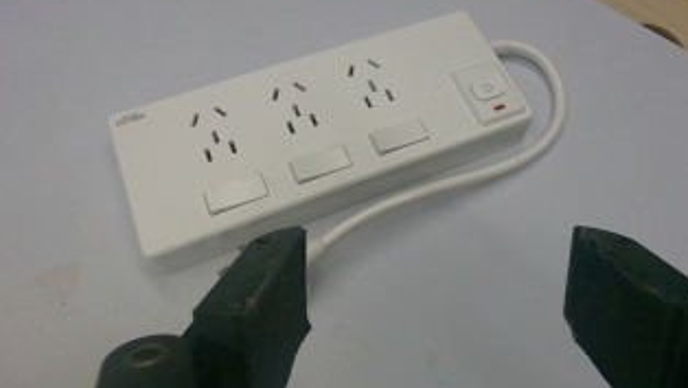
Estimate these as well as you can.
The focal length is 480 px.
- From the image, estimate how long the power strip really is. [millimetres] Tell me briefly.
- It comes to about 209 mm.
- From this vantage point, how far off is the power strip, in millimetres? Tell me briefly.
- The depth is 246 mm.
